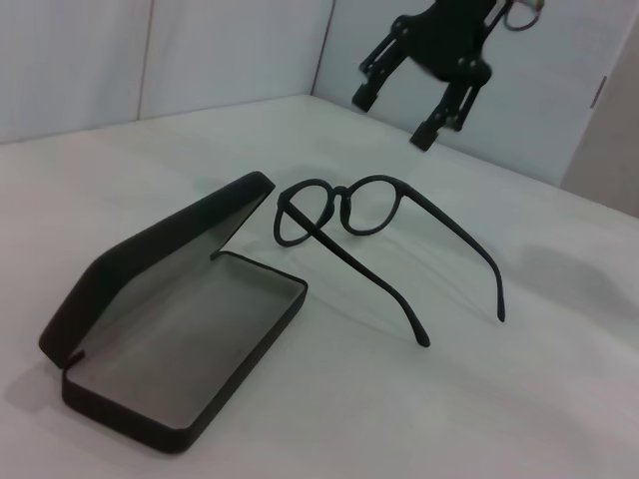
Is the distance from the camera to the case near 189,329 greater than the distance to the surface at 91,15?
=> Nope.
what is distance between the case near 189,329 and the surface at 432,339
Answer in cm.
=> 16.8 cm.
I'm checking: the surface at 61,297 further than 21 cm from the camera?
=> Yep.
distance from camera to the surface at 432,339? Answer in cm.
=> 40.9 cm.
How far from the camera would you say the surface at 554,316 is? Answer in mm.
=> 484 mm.
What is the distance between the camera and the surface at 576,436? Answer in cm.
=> 35.4 cm.
